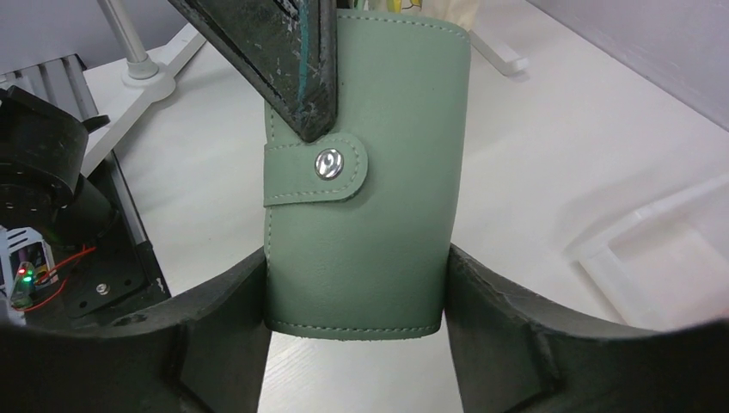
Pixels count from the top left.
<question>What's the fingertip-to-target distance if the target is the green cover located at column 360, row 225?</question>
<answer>3.5 centimetres.</answer>
